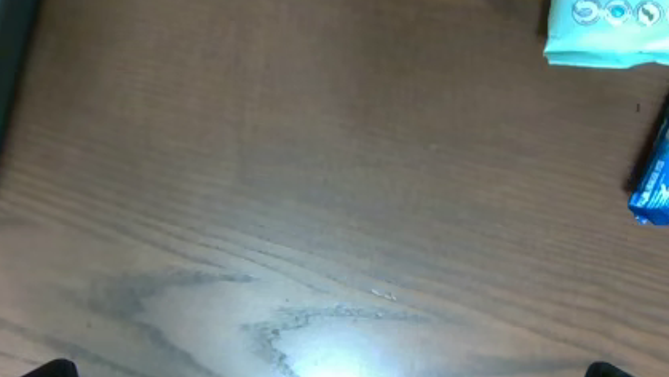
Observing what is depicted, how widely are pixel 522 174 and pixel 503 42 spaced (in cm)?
7.7

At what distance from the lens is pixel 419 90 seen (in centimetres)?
30.5

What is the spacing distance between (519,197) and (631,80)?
0.09 m

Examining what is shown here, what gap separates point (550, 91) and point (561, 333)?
0.14 m

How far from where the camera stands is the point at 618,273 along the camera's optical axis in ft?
1.00

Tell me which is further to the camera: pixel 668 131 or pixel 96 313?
pixel 96 313

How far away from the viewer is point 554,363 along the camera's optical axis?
306mm

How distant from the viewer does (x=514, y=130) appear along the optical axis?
30.5 centimetres

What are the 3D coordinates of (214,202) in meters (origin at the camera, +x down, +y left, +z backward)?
(0.008, 0.071, -0.308)

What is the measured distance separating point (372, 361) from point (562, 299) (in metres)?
0.12

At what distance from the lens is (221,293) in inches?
12.16

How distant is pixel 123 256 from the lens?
309mm

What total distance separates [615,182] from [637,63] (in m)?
0.07

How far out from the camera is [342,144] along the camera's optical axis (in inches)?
12.06

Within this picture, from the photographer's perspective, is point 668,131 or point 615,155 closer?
point 668,131

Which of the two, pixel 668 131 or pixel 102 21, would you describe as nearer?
pixel 668 131

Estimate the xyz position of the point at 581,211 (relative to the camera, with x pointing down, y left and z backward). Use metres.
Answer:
(0.014, -0.145, -0.305)

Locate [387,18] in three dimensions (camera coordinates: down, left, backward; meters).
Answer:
(-0.098, -0.030, -0.305)

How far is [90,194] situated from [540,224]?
0.27 metres

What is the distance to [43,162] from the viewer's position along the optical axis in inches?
12.16

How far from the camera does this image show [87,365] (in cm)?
31.1
